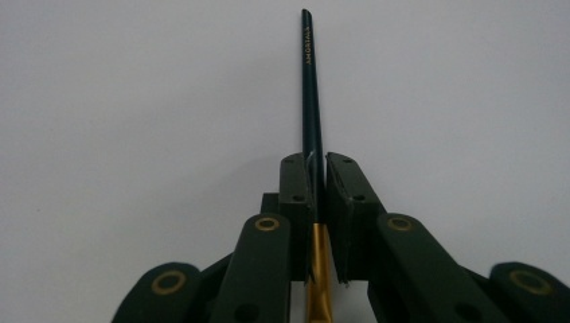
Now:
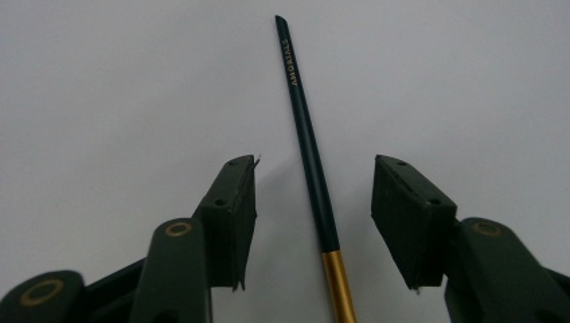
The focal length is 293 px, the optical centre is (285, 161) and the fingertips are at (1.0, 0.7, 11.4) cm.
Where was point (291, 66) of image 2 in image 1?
[308, 49]
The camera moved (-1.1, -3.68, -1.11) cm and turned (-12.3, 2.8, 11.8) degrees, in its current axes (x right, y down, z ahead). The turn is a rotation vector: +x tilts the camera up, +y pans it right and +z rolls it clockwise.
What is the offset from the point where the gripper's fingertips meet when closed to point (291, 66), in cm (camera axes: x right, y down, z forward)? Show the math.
Same point in image 1: (308, 49)
Lens distortion: small
Corrected for the turn = (308, 49) rotated by (12.3, -2.8, -11.8) degrees = (262, -32)
Shift in y = -32 - 66 = -98 px
Pixels from centre = -32 - 161 = -193 px
Depth = (focal length * move down - pixels from centre * move ahead) / shift = (293 * (-3.68) - (-193) * (-1.11)) / (-98) = (-1078.24 - 214.23) / (-98) = -1292.47 / (-98) = 13.2 cm
Right of the camera = (x - centre x) * depth / focal length = (291 - 285) * 13.2 / 293 = 0.3 cm
Down from the camera = (y - centre y) * depth / focal length = (66 - 161) * 13.2 / 293 = -4.3 cm
Offset = (right, down, depth) - fingertips = (0.3, -4.3, 13.2) - (1.0, 0.7, 11.4) = (-0.7, -5.0, 1.8) cm
Would closing now pinch that exact spot? no
